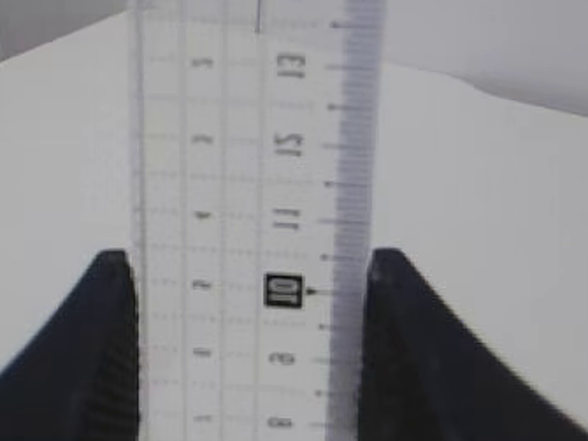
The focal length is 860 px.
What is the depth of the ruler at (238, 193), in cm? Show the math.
Real span ≈ 3.1 cm
Opposite edges: (134, 193), (371, 193)
Apparent span = 371 − 134 = 237 px
Distance = focal length × real span ÷ apparent span = 860 × 3.1 ÷ 237 = 11.2 cm
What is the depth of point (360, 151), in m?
0.110
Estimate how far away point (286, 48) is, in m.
0.107
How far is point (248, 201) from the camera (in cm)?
11.3
